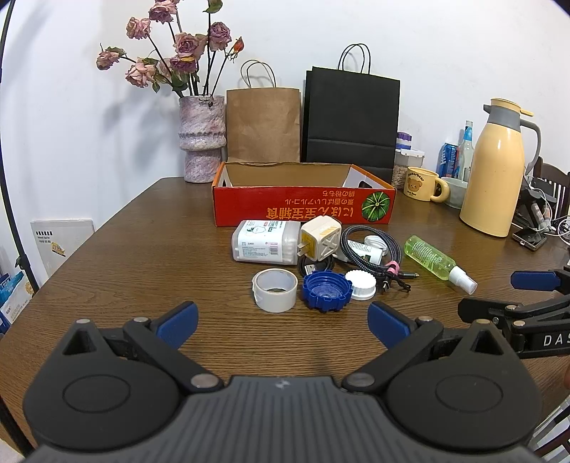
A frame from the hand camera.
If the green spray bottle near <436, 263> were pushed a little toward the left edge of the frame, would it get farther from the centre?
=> no
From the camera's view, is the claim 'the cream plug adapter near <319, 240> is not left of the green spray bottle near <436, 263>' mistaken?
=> yes
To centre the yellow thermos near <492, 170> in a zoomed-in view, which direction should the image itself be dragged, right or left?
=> left
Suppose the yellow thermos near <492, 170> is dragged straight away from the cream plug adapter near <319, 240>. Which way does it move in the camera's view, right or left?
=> right
